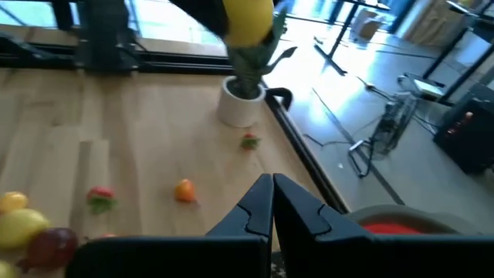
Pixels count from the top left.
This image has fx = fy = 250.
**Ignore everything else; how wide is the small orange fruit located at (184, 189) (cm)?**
2.9 centimetres

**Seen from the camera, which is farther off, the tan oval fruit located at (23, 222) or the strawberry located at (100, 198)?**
the strawberry

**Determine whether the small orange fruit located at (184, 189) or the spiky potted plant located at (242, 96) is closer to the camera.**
the small orange fruit

